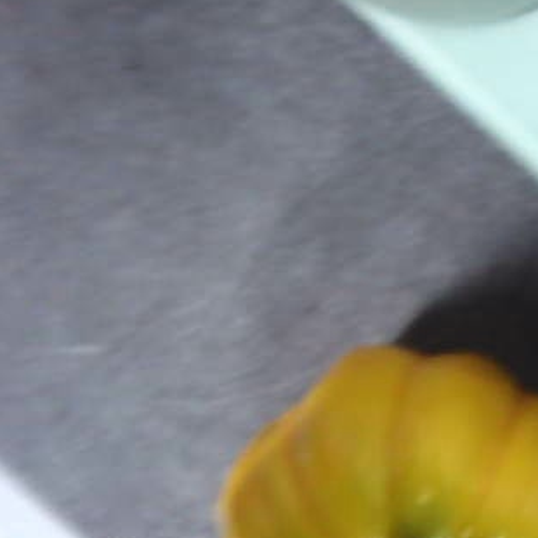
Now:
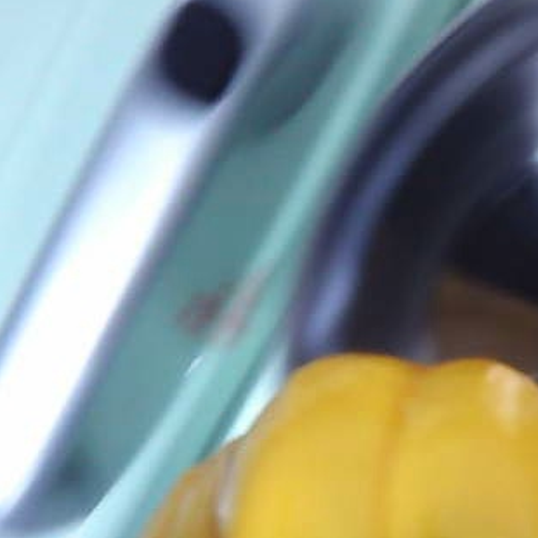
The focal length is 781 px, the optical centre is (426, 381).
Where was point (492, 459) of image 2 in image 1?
moved
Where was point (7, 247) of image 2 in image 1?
out of view
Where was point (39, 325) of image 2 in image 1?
out of view
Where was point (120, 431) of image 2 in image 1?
out of view
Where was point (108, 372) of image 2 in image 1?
out of view
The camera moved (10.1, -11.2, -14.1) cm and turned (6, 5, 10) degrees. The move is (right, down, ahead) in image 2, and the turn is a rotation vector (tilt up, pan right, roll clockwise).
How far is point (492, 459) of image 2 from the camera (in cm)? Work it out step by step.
In image 1: it moved, so can't triangulate
Depth ~ 8.1 cm
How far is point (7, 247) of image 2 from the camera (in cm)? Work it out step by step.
In image 1: out of view, so can't triangulate
Depth ~ 19.2 cm
